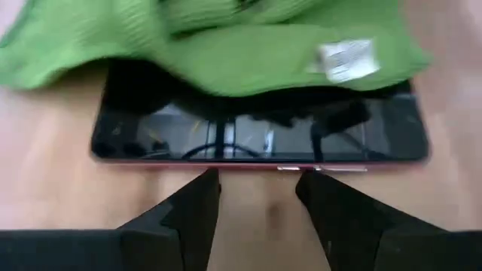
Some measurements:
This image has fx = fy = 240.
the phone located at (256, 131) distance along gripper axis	8 millimetres
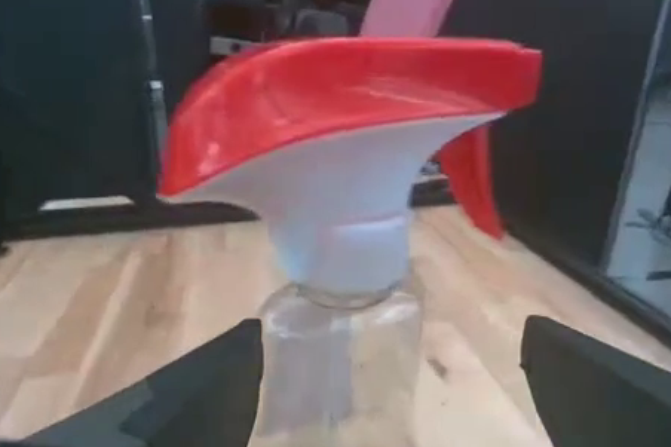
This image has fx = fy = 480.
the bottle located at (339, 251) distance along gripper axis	21 millimetres
